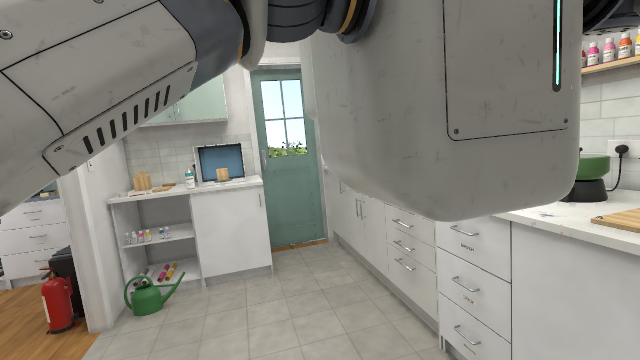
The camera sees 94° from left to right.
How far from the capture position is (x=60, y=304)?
2.17 metres

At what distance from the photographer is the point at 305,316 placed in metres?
2.11

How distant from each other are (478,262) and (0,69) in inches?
58.26

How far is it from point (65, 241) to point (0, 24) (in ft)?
13.04

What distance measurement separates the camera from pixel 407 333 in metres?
1.83

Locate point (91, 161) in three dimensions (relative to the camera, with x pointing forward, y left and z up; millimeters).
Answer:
(2219, 1692, 137)

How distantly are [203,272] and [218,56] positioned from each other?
277.9 cm

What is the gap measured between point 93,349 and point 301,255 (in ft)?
6.01

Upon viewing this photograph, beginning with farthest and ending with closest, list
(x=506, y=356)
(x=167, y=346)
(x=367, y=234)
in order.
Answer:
(x=367, y=234), (x=167, y=346), (x=506, y=356)

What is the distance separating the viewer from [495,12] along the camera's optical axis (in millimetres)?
242

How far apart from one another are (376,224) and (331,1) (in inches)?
85.39

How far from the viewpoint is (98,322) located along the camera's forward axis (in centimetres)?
214.4

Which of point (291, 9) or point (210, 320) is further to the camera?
point (210, 320)

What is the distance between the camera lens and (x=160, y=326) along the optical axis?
215.1cm

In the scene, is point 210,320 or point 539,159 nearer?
point 539,159

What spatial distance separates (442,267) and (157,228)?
8.746 feet

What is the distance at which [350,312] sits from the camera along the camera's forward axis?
2.11 metres

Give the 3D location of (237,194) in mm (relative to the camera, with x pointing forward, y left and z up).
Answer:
(2644, 728, -128)

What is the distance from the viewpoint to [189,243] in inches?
123.08

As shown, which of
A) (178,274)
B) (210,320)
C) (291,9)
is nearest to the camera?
(291,9)

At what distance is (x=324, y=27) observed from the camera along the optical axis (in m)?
0.27

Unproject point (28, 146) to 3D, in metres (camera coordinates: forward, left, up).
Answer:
(0.121, 0.118, 0.014)

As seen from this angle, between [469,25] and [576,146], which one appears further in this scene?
[576,146]
